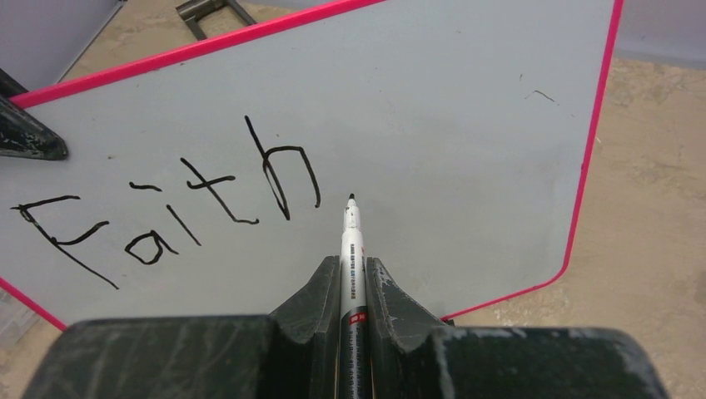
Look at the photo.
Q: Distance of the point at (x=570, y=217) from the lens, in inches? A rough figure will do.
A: 12 inches
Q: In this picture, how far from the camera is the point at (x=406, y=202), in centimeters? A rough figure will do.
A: 26 centimeters
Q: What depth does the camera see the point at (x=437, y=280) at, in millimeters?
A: 316 millimeters
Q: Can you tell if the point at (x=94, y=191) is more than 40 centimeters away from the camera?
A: no
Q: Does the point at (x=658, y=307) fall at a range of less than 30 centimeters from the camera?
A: no
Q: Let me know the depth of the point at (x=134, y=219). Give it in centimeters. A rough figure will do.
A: 23 centimeters
